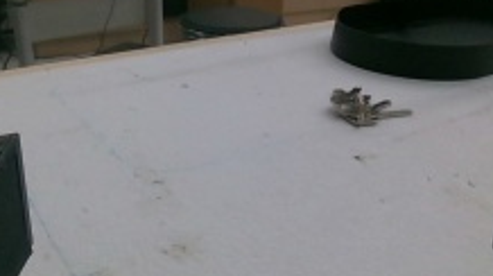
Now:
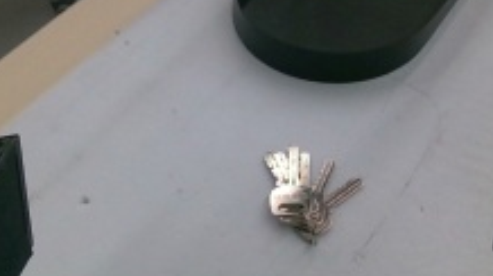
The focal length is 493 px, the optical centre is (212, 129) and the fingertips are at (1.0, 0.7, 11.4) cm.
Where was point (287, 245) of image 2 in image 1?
[337, 124]
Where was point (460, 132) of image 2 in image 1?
out of view
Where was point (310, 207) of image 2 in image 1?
[362, 101]
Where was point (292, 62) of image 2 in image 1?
[370, 55]
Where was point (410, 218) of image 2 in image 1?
[450, 132]
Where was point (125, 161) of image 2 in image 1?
[222, 78]
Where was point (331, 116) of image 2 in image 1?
[395, 88]
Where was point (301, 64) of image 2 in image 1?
[377, 56]
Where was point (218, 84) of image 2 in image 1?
[308, 65]
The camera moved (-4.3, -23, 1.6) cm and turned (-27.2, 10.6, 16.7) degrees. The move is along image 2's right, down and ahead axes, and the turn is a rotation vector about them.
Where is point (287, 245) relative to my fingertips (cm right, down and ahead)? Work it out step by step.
In image 1: (337, 124)
Lens distortion: small
With the camera's turn undone = (337, 124) rotated by (27.2, -10.6, -16.7) degrees = (209, -152)
Parallax in y = -152 - 245 = -397 px
Pixels from centre = -152 - 129 = -281 px
Depth = (focal length * move down - pixels from centre * move ahead) / parallax = (493 * (-23) - (-281) * 1.6) / (-397) = (-11339 - (-449.6)) / (-397) = -10889.4 / (-397) = 27.4 cm
Right of the camera = (x - centre x) * depth / focal length = (287 - 212) * 27.4 / 493 = 4.2 cm
Down from the camera = (y - centre y) * depth / focal length = (245 - 129) * 27.4 / 493 = 6.4 cm
Offset = (right, down, depth) - fingertips = (4.2, 6.4, 27.4) - (1.0, 0.7, 11.4) = (3.2, 5.7, 16.0) cm
Would closing now pinch that exact spot? no
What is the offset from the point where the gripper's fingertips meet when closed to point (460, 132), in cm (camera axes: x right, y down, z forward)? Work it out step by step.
In image 1: out of view, so can't triangulate
Depth by eye ≈ 30.7 cm
Right of the camera = (x - centre x) * depth / focal length = (460 - 212) * 30.7 / 493 = 15.4 cm
Down from the camera = (y - centre y) * depth / focal length = (132 - 129) * 30.7 / 493 = 0.2 cm
Offset = (right, down, depth) - fingertips = (15.4, 0.2, 30.7) - (1.0, 0.7, 11.4) = (14.4, -0.5, 19.3) cm
Would closing now pinch that exact spot? no
